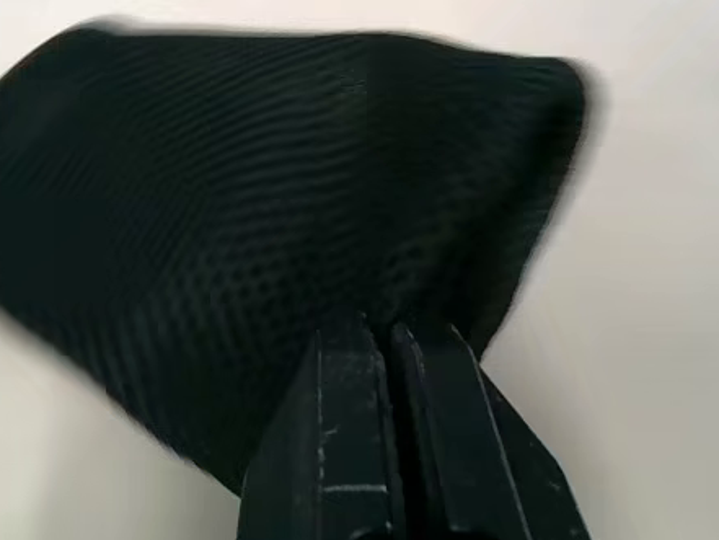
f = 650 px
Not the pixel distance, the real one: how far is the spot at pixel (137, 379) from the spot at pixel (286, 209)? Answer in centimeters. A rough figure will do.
4 cm
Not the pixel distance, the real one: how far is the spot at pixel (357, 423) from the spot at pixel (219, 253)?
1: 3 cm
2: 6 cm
2
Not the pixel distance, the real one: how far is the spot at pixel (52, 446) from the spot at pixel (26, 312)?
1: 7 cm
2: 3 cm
2
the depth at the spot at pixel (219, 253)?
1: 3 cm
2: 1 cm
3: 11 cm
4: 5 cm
3
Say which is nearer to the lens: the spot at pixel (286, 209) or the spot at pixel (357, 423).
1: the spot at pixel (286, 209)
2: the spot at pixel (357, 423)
2
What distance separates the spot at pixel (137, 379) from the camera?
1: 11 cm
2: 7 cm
1
